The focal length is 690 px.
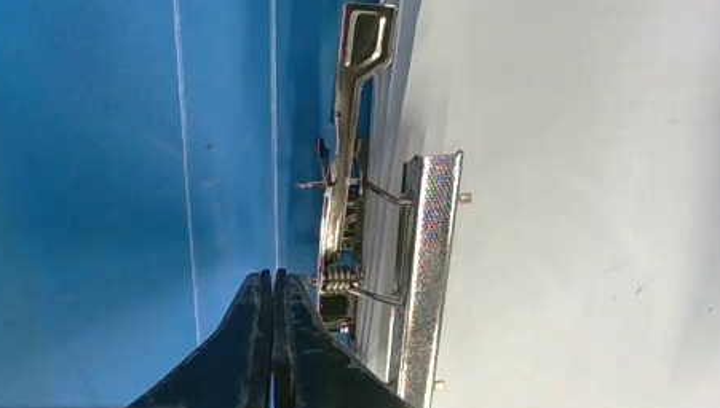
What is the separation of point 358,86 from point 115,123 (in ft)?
0.159

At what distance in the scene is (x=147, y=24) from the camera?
12.9 centimetres

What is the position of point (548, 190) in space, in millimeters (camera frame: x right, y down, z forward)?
(45, -3, 173)

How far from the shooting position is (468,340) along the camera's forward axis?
0.596 ft

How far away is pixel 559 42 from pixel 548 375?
93 millimetres

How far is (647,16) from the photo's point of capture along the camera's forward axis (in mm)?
166

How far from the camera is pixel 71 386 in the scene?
0.154m

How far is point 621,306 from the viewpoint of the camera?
0.655 feet

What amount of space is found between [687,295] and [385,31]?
0.431 ft

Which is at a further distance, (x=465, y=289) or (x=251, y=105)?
(x=465, y=289)

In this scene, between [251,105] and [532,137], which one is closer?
[251,105]

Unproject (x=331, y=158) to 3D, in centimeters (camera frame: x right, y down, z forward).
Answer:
(-0.7, -1.0, 15.0)

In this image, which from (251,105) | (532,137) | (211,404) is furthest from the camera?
(532,137)

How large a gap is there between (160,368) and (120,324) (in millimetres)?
17

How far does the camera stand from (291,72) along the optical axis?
0.478ft

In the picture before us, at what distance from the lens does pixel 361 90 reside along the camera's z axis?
0.141 meters

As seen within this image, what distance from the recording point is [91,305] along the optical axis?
0.147 m

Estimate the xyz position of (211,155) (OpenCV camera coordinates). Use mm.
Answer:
(-32, -10, 145)

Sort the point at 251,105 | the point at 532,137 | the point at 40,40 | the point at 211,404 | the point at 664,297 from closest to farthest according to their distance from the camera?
the point at 211,404
the point at 40,40
the point at 251,105
the point at 532,137
the point at 664,297

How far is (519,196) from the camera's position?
17.0 centimetres

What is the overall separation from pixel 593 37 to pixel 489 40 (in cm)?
2.7

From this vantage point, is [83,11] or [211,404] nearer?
[211,404]

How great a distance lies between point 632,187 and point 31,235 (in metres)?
0.144
